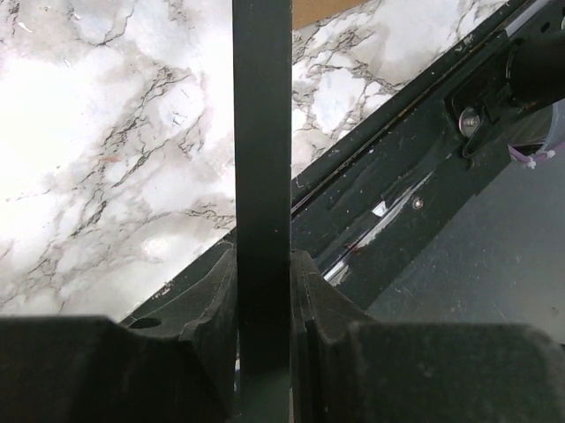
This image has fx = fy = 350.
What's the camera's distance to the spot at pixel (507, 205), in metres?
0.40
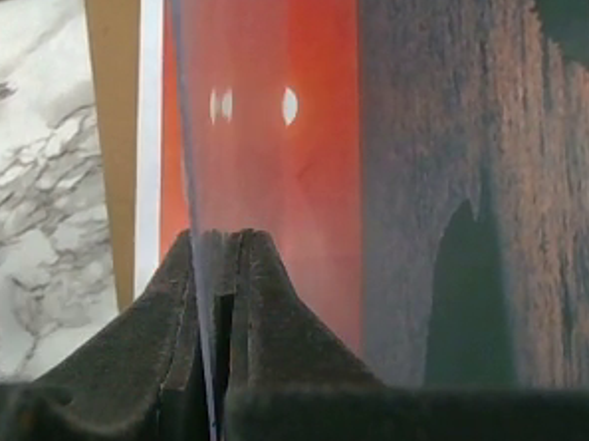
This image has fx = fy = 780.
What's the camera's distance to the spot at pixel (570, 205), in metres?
0.43
